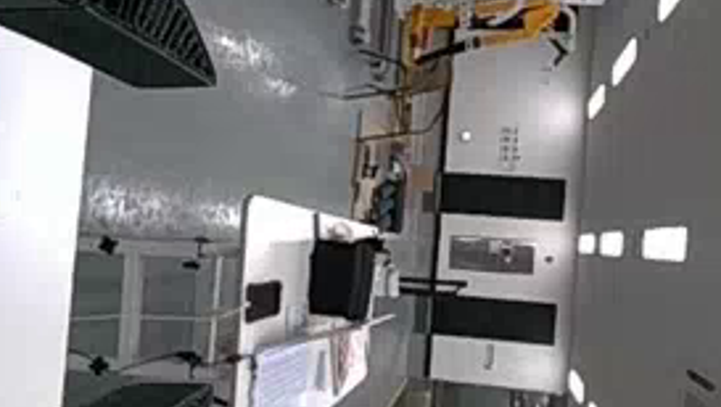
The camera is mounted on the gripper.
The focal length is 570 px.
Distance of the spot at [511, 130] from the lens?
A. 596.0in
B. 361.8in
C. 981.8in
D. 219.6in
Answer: B.
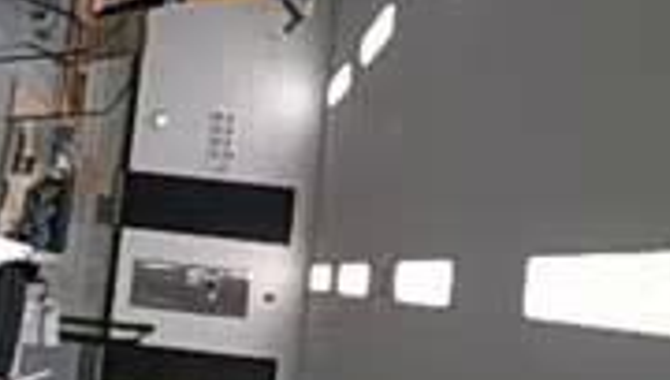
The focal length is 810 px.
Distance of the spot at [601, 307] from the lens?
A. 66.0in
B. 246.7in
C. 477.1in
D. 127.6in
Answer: D.
